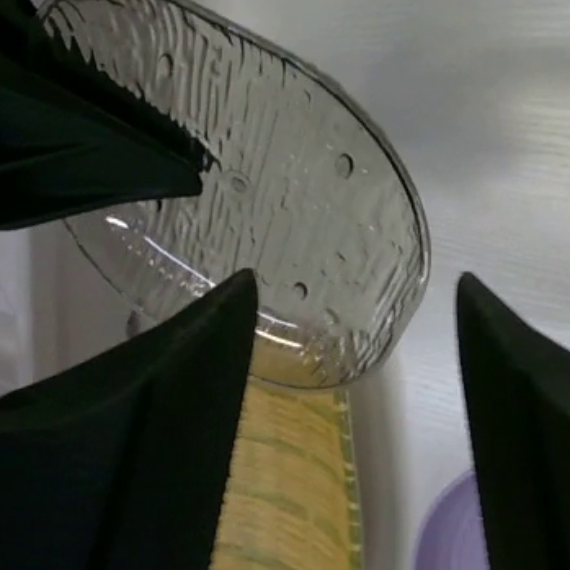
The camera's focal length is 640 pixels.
To bring the yellow ribbed tray located at <291, 531> to the lilac plate located at <451, 547>, should the robot move it toward the left or the right side of the image?
Options: right | left
right
Does the gripper undershoot the yellow ribbed tray located at <291, 531> with its fingertips when it advances 3.9 centimetres in its pointing direction?
Options: Yes | No
No
